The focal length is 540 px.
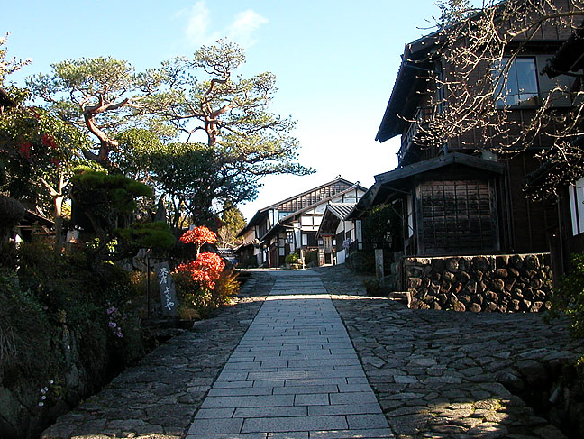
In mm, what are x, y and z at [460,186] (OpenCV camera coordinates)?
(5192, -1030, 16693)

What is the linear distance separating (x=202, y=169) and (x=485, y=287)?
13452 millimetres

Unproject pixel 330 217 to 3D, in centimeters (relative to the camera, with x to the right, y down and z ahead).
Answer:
(283, -13, 4003)

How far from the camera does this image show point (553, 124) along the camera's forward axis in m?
16.7

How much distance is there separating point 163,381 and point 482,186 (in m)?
12.5

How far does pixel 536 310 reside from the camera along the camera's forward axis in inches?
533

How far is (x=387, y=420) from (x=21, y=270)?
5.72m

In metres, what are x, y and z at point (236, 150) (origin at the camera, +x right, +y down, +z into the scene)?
(-2.70, -3.39, 26.49)

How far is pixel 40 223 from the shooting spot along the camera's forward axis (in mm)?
20230

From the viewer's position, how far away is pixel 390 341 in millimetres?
9829

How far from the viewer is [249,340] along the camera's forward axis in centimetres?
1039

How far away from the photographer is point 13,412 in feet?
16.9

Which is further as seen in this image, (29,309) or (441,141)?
(441,141)

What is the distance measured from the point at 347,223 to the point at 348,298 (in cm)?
1959

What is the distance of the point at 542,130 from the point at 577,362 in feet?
41.9

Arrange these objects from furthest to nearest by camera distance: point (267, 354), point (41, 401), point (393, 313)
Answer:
point (393, 313) → point (267, 354) → point (41, 401)

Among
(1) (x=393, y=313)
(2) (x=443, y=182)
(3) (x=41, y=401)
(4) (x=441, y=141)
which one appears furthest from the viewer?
(2) (x=443, y=182)

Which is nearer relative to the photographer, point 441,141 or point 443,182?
point 441,141

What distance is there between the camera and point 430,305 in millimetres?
14049

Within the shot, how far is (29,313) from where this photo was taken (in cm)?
577

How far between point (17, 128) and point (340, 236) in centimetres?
2772

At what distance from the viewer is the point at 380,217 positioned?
24390mm

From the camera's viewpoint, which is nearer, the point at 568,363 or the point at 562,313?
the point at 568,363
